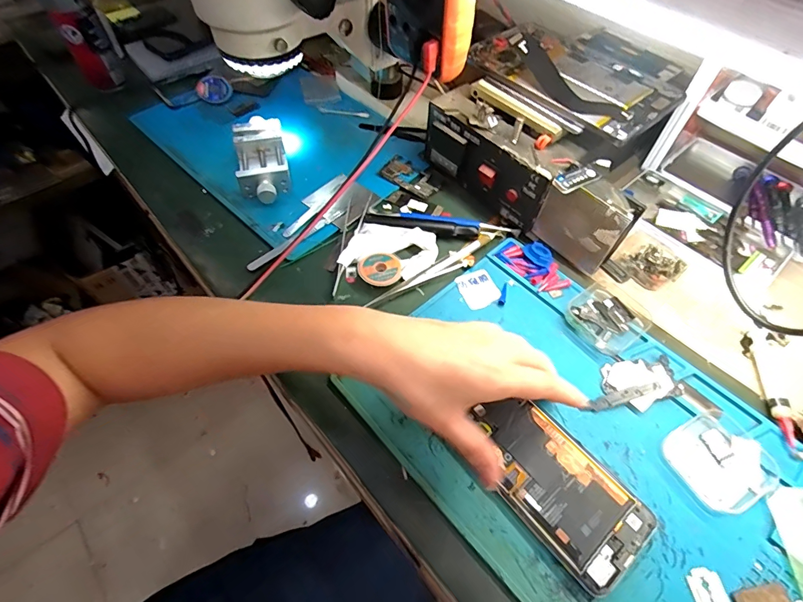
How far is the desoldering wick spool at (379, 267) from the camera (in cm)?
42.2
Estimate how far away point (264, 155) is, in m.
0.478
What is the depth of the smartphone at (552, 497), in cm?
31.4
